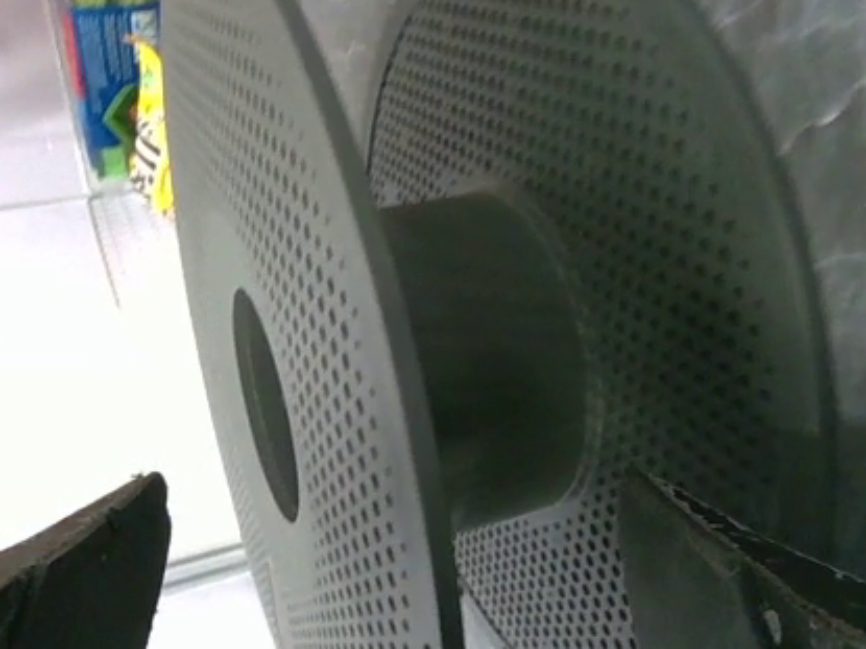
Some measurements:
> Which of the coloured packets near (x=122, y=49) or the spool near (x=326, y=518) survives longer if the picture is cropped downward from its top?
The spool
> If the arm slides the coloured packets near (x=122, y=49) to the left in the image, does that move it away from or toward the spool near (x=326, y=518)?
Away from
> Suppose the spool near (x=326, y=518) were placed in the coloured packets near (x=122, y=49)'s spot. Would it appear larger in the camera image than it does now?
No
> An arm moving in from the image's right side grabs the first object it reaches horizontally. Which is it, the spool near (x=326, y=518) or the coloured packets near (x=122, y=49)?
The spool
